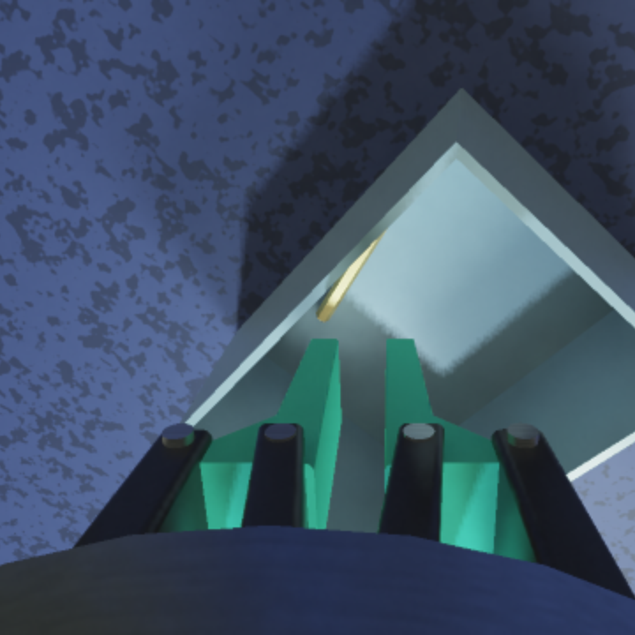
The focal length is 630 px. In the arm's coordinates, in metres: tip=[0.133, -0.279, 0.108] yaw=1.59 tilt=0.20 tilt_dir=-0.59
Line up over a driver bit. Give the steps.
Driver bit: pixel (343, 284)
Spot straight below the gripper: (393, 264)
Error right in the picture: about -0.014 m
Error up in the picture: about -0.005 m
Picture right, in the arm's axes = (cos(yaw), sin(yaw)) = (cos(1.59), sin(1.59)) = (-0.019, 1.000)
Picture up, in the arm's axes = (-sin(yaw), cos(yaw)) = (-1.000, -0.019)
Move = error right * picture right + error up * picture up = -0.014 * (-0.019, 1.000) + (-0.005) * (-1.000, -0.019) = (0.005, -0.014) m
New position = tip + move = (0.133, -0.279) + (0.005, -0.014) = (0.138, -0.293) m
Length of the move = sqrt(0.005^2 + (-0.014)^2) = 0.015 m
Lined up already (within 0.02 m)? 0.015 < 0.02, so yes
